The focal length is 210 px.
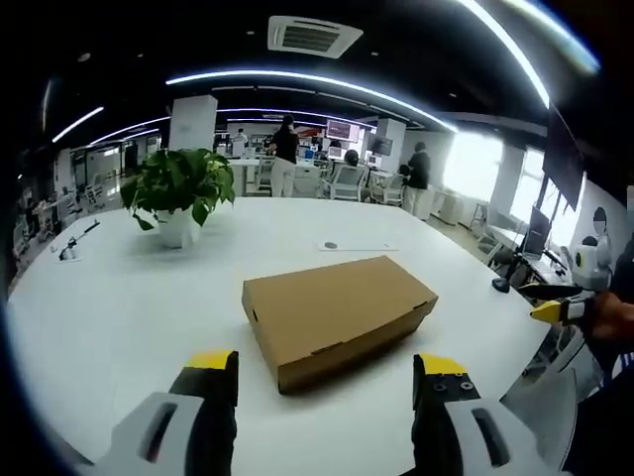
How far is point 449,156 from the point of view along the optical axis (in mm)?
4081

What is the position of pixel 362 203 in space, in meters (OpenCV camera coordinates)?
(0.213, -0.330, 1.219)

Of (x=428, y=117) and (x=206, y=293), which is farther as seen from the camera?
(x=428, y=117)

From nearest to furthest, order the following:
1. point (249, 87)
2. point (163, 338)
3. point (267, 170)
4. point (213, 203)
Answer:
1. point (163, 338)
2. point (213, 203)
3. point (267, 170)
4. point (249, 87)

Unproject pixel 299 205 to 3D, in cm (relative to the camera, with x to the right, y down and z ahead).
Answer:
(-13.2, -25.6, 98.7)

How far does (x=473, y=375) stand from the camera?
0.277m

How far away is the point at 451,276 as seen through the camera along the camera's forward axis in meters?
0.602

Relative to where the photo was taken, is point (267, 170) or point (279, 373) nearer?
point (279, 373)

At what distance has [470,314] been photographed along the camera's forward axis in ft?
1.434

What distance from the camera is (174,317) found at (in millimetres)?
307

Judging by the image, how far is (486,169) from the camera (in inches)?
126.41

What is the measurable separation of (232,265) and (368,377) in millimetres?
399

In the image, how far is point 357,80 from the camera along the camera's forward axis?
9.555 ft

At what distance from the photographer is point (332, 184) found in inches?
105.21

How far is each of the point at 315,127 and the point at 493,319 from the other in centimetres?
680.2

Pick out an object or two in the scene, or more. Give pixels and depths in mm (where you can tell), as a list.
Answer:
- shoe box (337,317): 266 mm
- bench (119,327)
- flat white sheet (357,245): 686 mm

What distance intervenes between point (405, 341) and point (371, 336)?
135 millimetres

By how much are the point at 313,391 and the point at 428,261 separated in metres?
0.587
